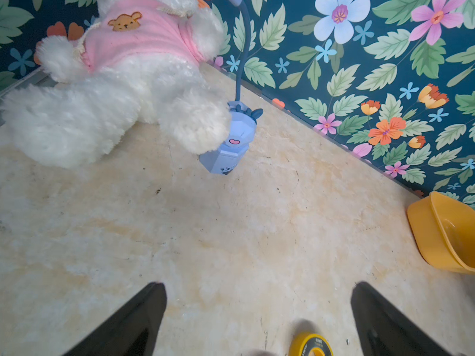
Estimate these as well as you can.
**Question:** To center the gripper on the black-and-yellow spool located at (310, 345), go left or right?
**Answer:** right

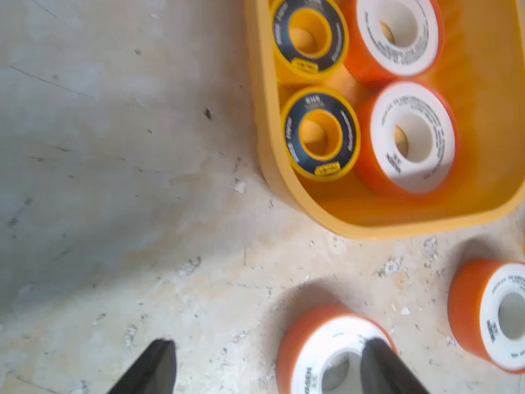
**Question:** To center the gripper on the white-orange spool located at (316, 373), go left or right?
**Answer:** right

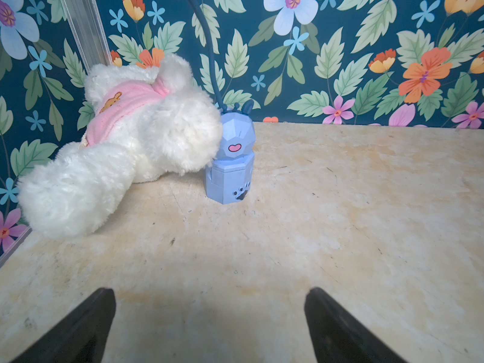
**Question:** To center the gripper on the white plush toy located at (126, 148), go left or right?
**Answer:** left

